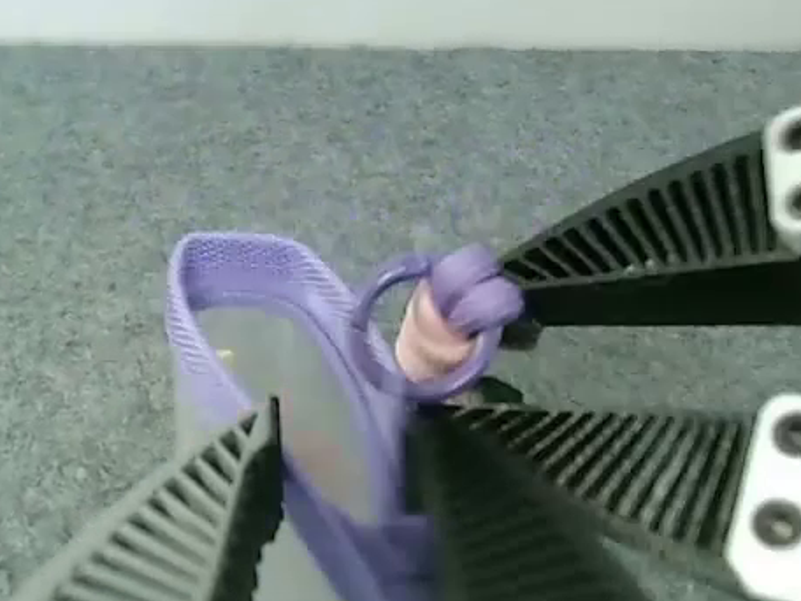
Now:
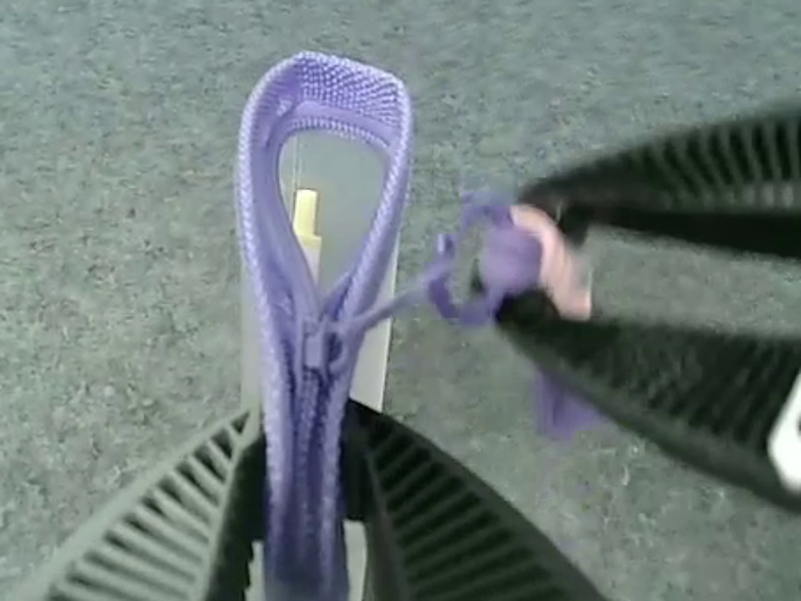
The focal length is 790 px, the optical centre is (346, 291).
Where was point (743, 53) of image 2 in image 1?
[712, 139]
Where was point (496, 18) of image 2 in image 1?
[475, 98]
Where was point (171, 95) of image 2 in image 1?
[154, 169]
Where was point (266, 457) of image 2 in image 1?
moved
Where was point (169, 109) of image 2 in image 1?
[152, 183]
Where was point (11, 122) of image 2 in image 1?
out of view
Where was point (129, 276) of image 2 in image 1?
[106, 353]
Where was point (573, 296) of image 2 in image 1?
moved
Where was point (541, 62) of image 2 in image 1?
[518, 143]
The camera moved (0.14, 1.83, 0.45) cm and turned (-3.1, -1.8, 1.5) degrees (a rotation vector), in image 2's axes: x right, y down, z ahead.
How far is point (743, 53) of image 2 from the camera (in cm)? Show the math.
In image 1: (712, 139)
Lens distortion: small
With the camera's turn undone = (712, 139) rotated by (3.1, 1.8, -1.5) degrees = (743, 81)
Disparity in y = 81 - 53 = 28 px
Pixels from centre = 81 - 291 = -210 px
Depth = (focal length · move down - pixels from centre · move ahead) / disparity = (790 · 1.83 - (-210) · 0.45) / 28 = (1445.7 - (-94.5)) / 28 = 1540.2 / 28 = 55.0 cm
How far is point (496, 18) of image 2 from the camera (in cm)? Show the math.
In image 1: (475, 98)
Lens distortion: small
With the camera's turn undone = (475, 98) rotated by (3.1, 1.8, -1.5) degrees = (497, 47)
Disparity in y = 47 - 18 = 29 px
Pixels from centre = 47 - 291 = -244 px
Depth = (focal length · move down - pixels from centre · move ahead) / disparity = (790 · 1.83 - (-244) · 0.45) / 29 = (1445.7 - (-109.8)) / 29 = 1555.5 / 29 = 53.6 cm
